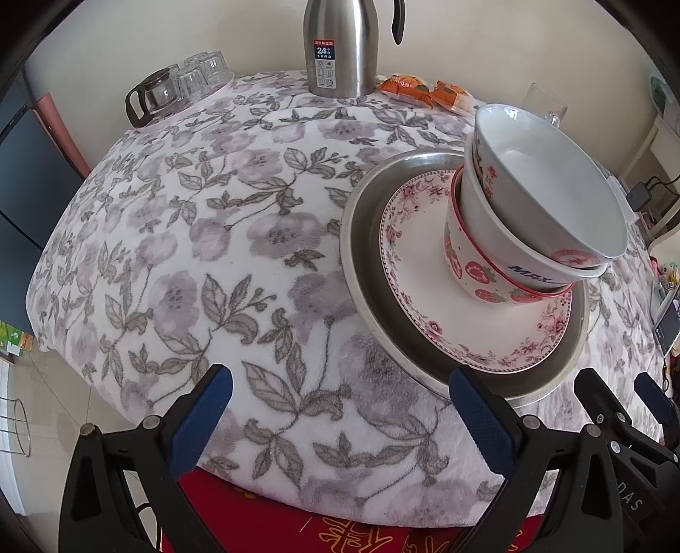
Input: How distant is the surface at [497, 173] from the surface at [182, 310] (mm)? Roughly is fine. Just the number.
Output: 264
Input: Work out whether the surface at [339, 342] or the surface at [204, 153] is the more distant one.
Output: surface at [204, 153]
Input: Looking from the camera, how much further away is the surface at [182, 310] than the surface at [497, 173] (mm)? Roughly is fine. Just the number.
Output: 130
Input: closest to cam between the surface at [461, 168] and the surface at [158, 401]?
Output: surface at [461, 168]
